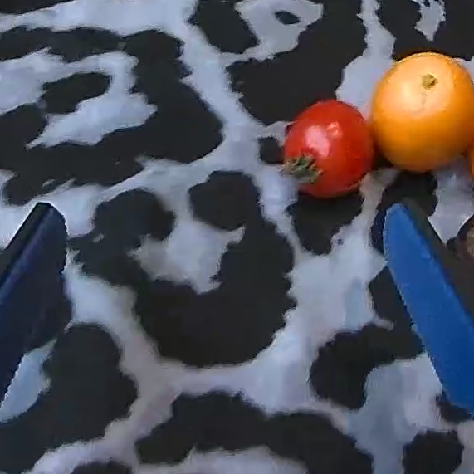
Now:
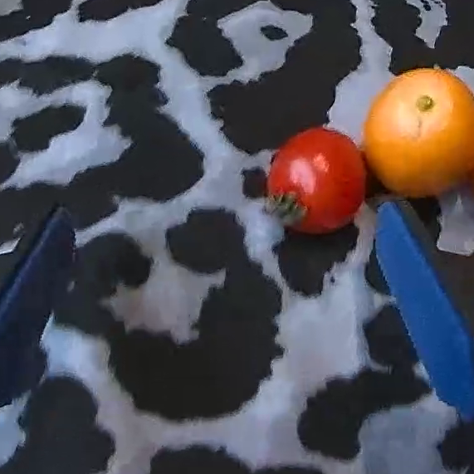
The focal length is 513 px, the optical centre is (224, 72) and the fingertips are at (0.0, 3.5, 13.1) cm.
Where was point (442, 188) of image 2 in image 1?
[440, 163]
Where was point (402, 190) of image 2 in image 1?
[404, 164]
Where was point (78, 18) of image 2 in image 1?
out of view
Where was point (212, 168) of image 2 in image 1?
[230, 135]
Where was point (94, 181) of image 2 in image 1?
[120, 142]
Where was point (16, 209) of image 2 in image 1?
[44, 166]
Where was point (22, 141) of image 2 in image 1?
[51, 103]
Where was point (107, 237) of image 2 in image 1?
[133, 193]
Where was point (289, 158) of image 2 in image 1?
[304, 125]
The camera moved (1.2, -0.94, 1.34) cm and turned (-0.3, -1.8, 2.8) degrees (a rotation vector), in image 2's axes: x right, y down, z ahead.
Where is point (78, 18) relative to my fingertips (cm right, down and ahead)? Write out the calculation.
Match in image 1: out of view, so can't triangulate
Depth by eye ≈ 18.5 cm
Right of the camera = (x − centre x) × depth / focal length = (78 − 224) × 18.5 / 513 = -5.3 cm
Down from the camera = (y − centre y) × depth / focal length = (18 − 72) × 18.5 / 513 = -1.9 cm
Offset = (right, down, depth) − fingertips = (-5.3, -1.9, 18.5) − (0.0, 3.5, 13.1) = (-5.3, -5.4, 5.4) cm
Between the fingers? no
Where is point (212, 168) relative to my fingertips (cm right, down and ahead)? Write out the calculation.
Match in image 1: (230, 135)
Lens distortion: small
Corrected for the turn = (230, 135) rotated by (0.3, 1.8, -2.8) degrees = (249, 132)
Disparity in x = 249 − 212 = 37 px
Pixels from centre = 249 − 224 = 25 px
Depth = (focal length × move right − pixels from centre × move ahead) / disparity = (513 × 1.2 − 25 × 1.34) / 37 = (615.6 − 33.5) / 37 = 582.1 / 37 = 15.7 cm
Right of the camera = (x − centre x) × depth / focal length = (212 − 224) × 15.7 / 513 = -0.4 cm
Down from the camera = (y − centre y) × depth / focal length = (168 − 72) × 15.7 / 513 = 2.9 cm
Offset = (right, down, depth) − fingertips = (-0.4, 2.9, 15.7) − (0.0, 3.5, 13.1) = (-0.4, -0.6, 2.6) cm
Between the fingers? no
